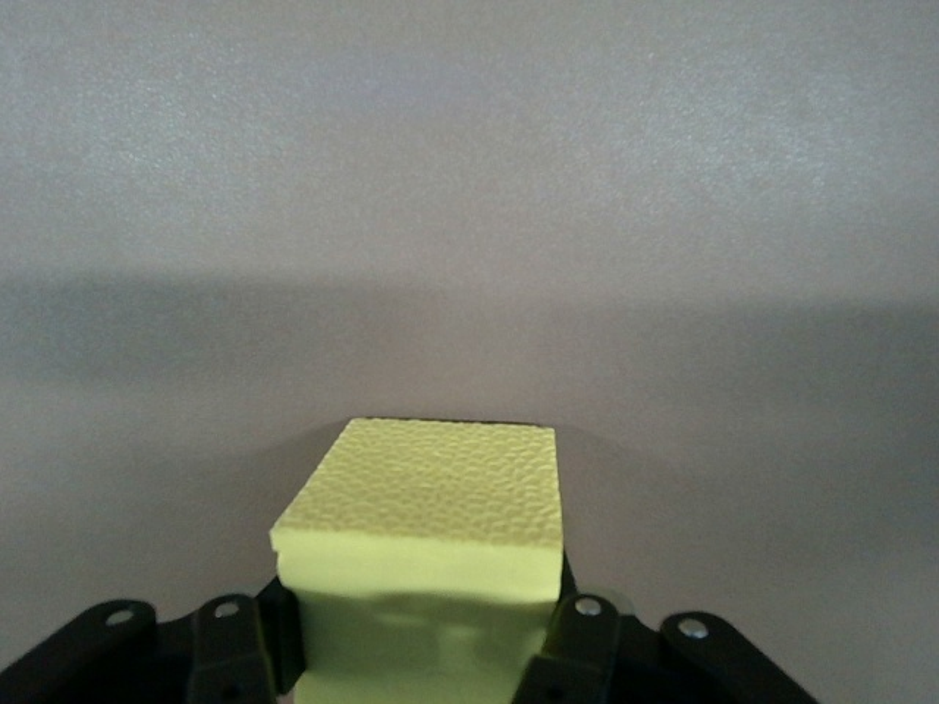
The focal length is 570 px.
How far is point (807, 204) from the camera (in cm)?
15.6
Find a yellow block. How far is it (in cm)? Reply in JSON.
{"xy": [418, 546], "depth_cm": 11.4}
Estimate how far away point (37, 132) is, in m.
0.151
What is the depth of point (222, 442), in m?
0.171
